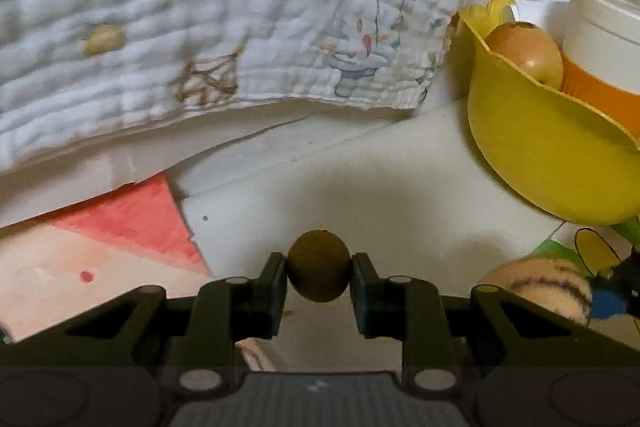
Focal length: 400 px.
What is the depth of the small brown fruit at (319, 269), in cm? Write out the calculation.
True size ≈ 2.8 cm
Edges: (319, 229), (319, 303)
Size in the image = 303 - 229 = 74 px
Distance from the camera = focal length * true size / size in the image = 400 * 2.8 / 74 = 15.1 cm
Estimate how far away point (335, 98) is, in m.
0.21
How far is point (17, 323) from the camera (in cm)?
14.3
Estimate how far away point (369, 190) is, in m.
0.25
